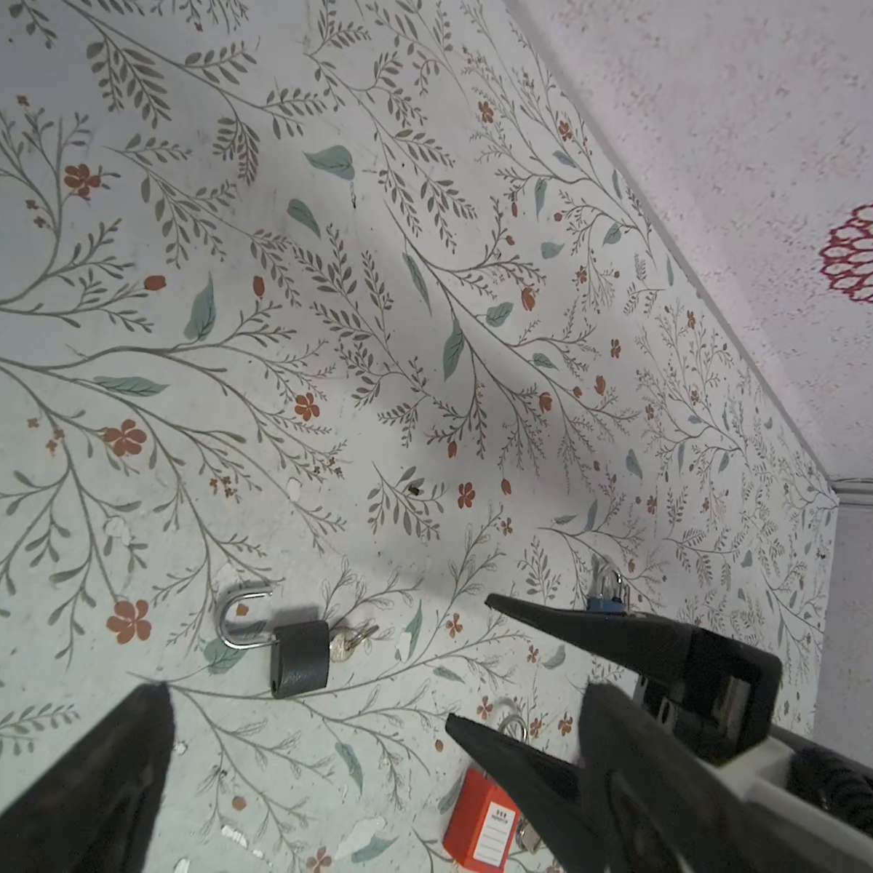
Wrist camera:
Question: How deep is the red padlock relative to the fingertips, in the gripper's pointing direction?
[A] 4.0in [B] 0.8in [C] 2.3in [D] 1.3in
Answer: [A]

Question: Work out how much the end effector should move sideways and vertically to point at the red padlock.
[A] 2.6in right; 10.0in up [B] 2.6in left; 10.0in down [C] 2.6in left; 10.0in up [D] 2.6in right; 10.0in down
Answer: [D]

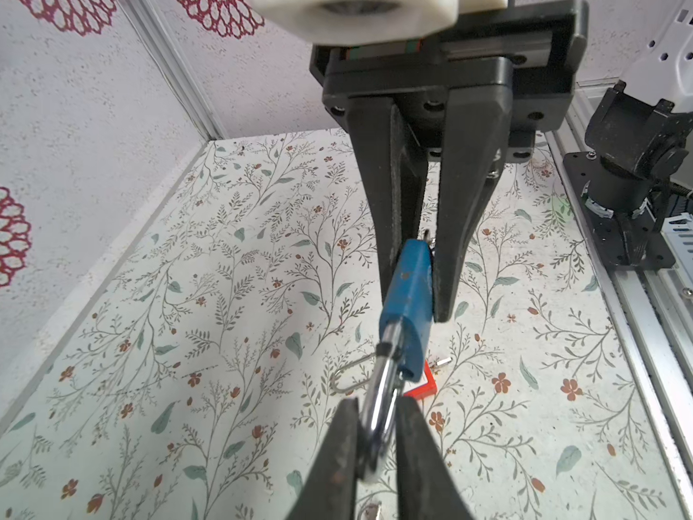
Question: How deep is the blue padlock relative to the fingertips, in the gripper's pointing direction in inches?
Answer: 0.9in

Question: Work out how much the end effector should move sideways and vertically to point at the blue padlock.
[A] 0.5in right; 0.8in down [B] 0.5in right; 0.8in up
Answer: [B]

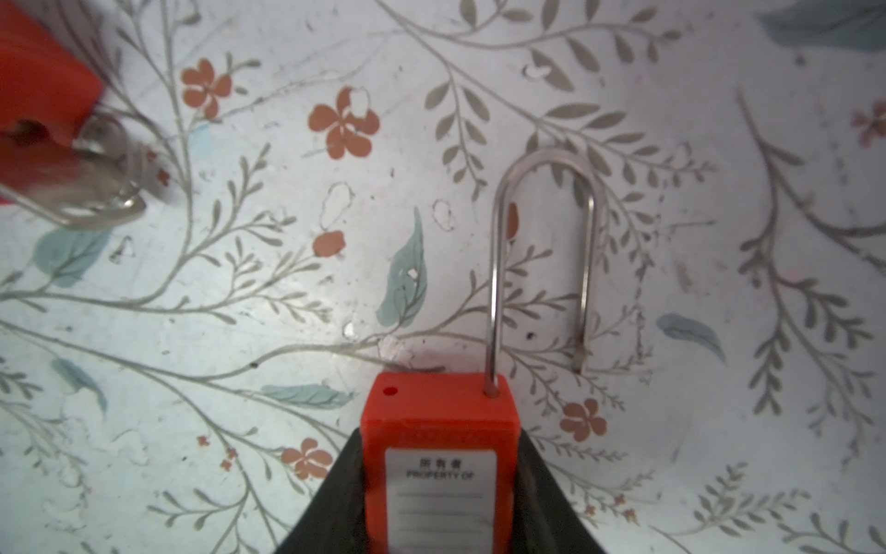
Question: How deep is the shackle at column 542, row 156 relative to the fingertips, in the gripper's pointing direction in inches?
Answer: 0.9in

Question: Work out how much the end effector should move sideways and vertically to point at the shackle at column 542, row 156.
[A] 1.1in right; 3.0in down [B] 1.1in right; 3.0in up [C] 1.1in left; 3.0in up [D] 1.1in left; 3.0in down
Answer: [B]

